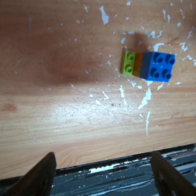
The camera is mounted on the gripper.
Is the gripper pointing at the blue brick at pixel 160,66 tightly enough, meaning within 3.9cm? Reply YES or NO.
NO
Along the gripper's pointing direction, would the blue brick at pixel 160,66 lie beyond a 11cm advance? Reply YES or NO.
NO
